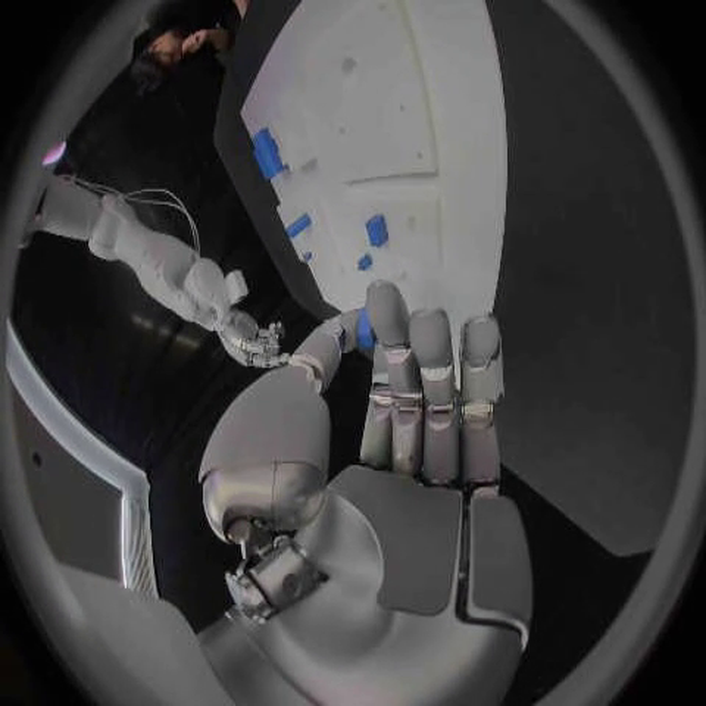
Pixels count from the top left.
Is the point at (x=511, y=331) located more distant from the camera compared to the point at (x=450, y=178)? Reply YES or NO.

YES

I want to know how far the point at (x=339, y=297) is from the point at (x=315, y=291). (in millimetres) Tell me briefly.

Looks like 143 mm.

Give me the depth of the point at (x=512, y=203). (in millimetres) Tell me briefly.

Close to 93 mm.

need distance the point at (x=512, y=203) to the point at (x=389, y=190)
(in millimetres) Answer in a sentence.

It comes to 106 mm.

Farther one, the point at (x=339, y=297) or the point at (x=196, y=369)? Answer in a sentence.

The point at (x=196, y=369) is farther.

